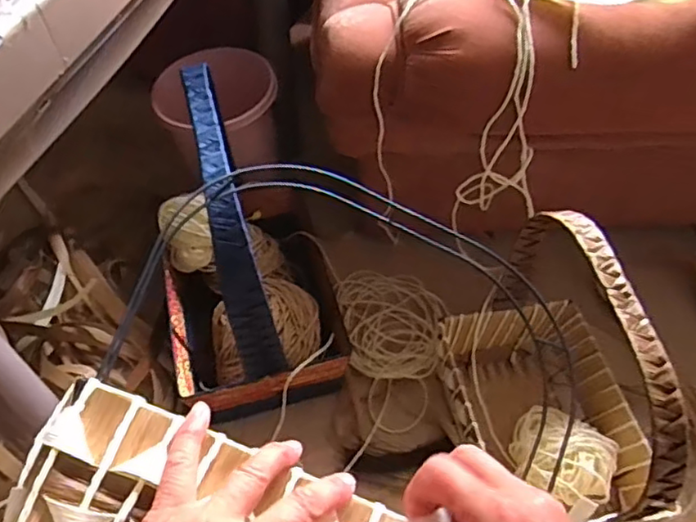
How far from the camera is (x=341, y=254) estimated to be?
4.117 ft

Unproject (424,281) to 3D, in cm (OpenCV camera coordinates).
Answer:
(15.4, 4.2, 123.3)

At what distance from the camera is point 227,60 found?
47.36 inches

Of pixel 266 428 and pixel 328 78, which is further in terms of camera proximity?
pixel 266 428

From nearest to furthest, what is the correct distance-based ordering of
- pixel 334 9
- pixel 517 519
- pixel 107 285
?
pixel 517 519 < pixel 334 9 < pixel 107 285

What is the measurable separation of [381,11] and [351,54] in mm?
100

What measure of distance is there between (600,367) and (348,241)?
529mm

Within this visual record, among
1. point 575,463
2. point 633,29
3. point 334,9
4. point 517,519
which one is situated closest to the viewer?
point 517,519

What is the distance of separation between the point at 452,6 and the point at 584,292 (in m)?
0.55

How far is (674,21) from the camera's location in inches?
31.04

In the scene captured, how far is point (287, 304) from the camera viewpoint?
3.295ft

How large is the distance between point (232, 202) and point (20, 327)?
57.4 centimetres

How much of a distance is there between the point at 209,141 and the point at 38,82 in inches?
10.36

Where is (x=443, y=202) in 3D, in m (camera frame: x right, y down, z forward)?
(0.187, -0.115, 1.204)

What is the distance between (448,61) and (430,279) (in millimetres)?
517

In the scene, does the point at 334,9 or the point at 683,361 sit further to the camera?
the point at 683,361

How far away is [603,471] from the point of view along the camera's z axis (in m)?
0.88

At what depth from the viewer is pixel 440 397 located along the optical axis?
103.7 centimetres

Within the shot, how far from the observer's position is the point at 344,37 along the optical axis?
87.2 centimetres

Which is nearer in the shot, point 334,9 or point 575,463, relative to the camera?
point 575,463

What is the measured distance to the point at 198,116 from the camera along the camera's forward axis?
0.81 m

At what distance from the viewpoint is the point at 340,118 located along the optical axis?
0.92 metres

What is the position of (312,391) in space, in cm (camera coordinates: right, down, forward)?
(-6.6, 23.7, 110.1)
